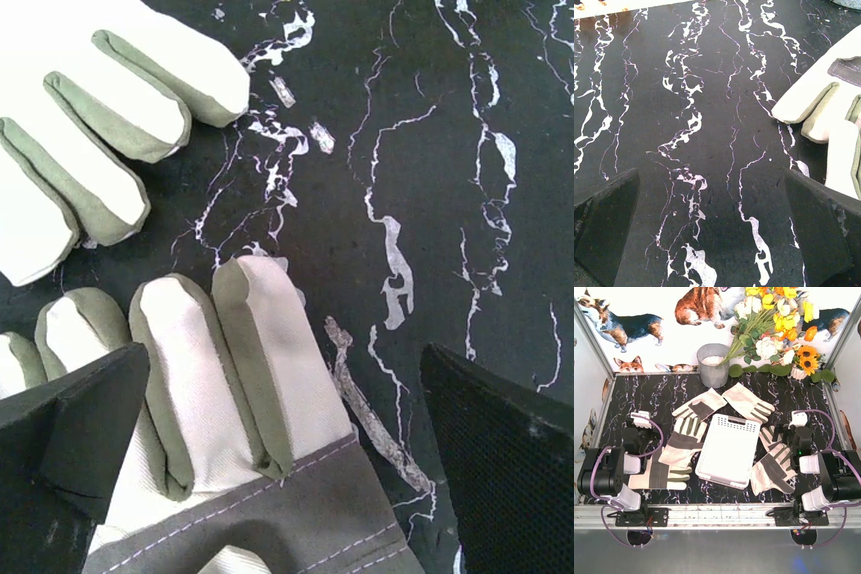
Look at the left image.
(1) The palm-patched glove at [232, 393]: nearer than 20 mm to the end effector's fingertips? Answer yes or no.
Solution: No
